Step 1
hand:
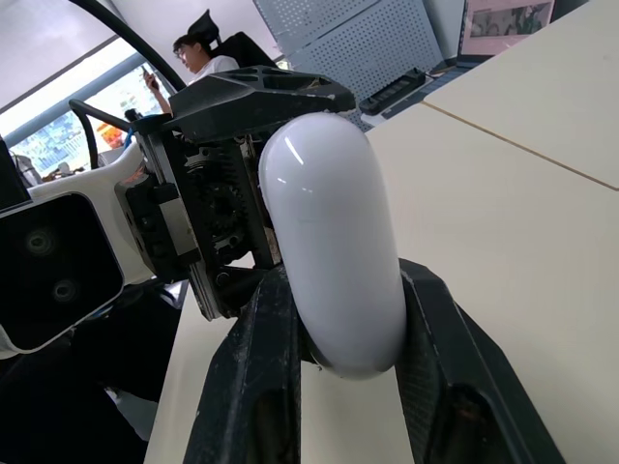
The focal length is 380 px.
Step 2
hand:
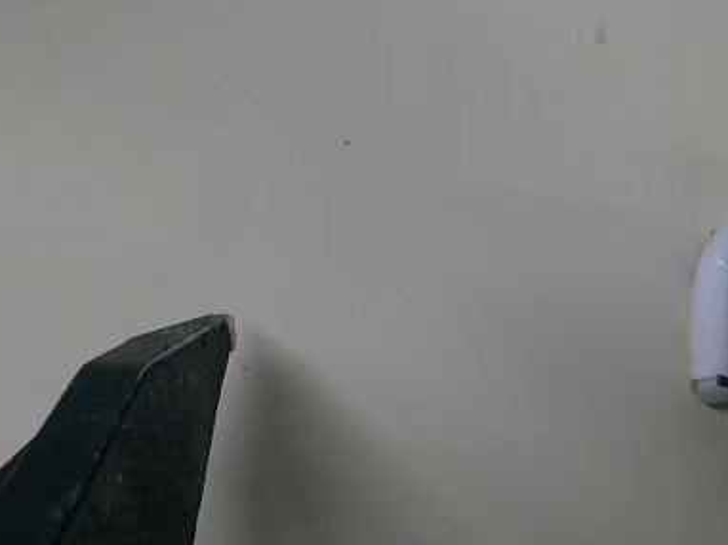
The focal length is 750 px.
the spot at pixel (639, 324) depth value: 10.0 centimeters
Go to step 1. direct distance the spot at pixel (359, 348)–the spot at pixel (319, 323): 0.8 centimeters
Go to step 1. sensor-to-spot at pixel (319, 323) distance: 6.7 centimeters
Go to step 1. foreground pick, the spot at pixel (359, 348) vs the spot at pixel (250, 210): the spot at pixel (359, 348)
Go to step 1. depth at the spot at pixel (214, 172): 13.3 centimeters
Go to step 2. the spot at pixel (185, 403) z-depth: 8.6 centimeters
